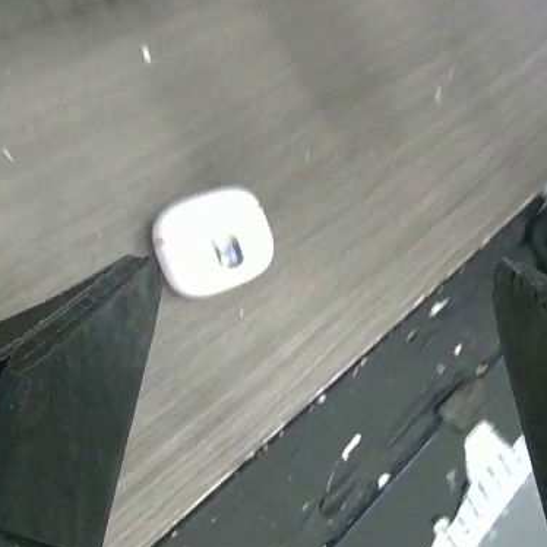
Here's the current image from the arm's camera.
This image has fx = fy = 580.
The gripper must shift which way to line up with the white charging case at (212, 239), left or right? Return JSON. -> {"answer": "left"}
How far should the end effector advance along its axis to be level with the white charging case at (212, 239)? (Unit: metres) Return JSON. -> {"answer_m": 0.071}
